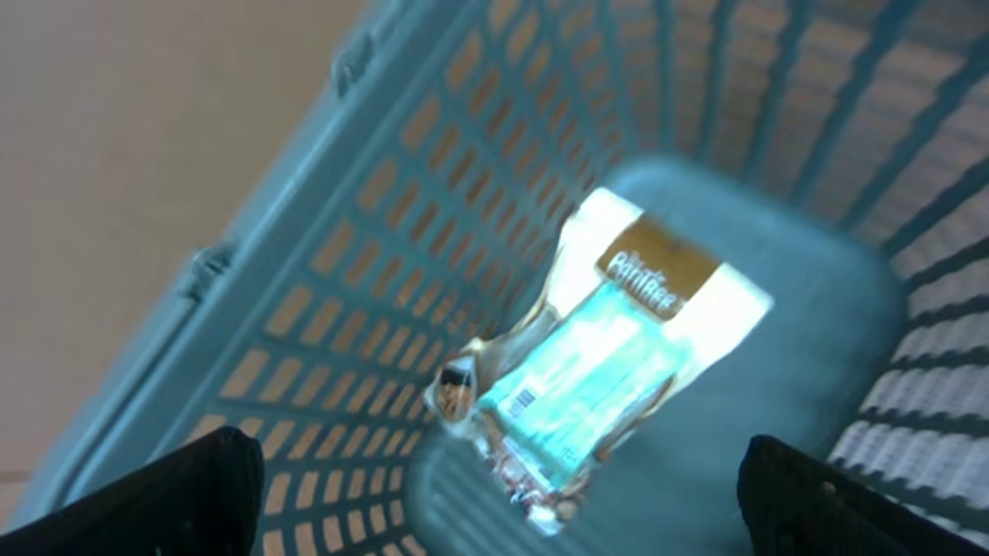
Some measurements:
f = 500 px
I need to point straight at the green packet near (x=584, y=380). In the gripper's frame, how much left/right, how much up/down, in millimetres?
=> 59 mm to the right, then 134 mm down
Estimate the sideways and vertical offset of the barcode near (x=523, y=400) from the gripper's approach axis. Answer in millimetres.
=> 18 mm to the right, then 149 mm down
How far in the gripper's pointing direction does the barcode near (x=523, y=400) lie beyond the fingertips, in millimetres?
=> 196 mm
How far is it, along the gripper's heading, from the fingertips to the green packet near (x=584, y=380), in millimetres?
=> 197 mm
